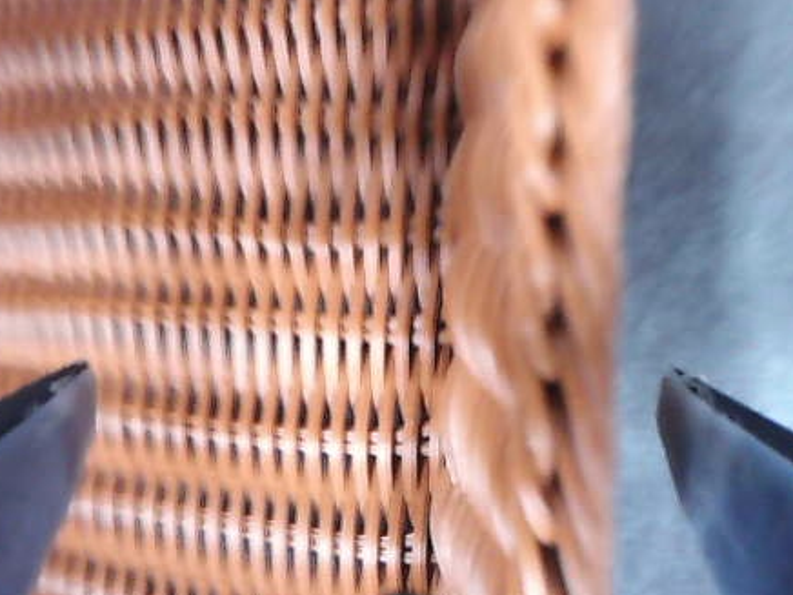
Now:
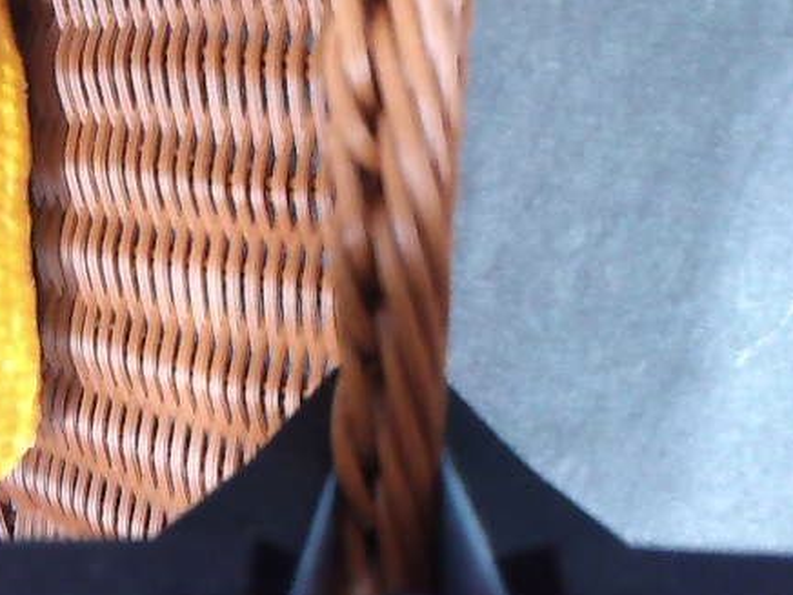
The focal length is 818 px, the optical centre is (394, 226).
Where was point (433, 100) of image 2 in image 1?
moved
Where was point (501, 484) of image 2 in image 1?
on the gripper
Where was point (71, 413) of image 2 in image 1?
out of view
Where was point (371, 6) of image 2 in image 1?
moved
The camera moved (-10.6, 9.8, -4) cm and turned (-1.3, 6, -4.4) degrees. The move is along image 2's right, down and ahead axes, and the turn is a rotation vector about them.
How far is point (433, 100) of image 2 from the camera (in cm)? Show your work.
In image 1: it moved, so can't triangulate
Estimated depth ≈ 8.6 cm
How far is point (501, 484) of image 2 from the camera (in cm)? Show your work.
In image 1: it moves with the camera, so can't triangulate
Estimated depth ≈ 9.2 cm
